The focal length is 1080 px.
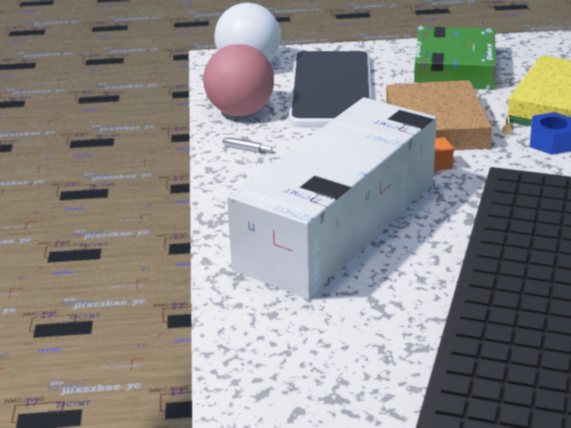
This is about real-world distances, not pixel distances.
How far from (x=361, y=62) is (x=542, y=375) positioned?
505 mm

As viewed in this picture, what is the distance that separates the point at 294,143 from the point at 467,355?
33.9cm

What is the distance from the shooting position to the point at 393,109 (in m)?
0.88

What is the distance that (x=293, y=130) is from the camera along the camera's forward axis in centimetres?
99.0

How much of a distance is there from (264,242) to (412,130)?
163 millimetres

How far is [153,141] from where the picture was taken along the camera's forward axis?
2.83 m

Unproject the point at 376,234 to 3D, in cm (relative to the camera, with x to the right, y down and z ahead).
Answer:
(7.0, 1.6, 83.2)

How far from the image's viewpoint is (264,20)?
1069 mm

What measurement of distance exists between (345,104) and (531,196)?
0.765 feet

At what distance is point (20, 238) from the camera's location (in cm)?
245.0

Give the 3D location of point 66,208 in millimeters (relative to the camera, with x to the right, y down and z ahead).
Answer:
(-517, -14, 2557)

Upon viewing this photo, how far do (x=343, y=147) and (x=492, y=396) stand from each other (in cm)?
25.0

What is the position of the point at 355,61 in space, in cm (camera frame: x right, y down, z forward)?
(7.1, -15.4, 109.7)

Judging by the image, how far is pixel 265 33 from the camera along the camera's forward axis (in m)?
1.07

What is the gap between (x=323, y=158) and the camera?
81.1 cm

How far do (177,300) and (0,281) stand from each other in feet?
1.29

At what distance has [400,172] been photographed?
837mm

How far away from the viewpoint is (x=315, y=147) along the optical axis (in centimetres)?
82.5
